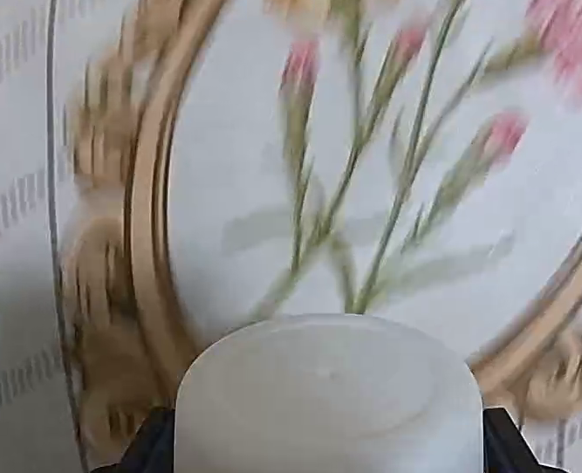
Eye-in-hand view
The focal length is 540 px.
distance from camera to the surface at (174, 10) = 145 millimeters
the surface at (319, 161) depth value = 138 millimeters
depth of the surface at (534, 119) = 132 millimeters
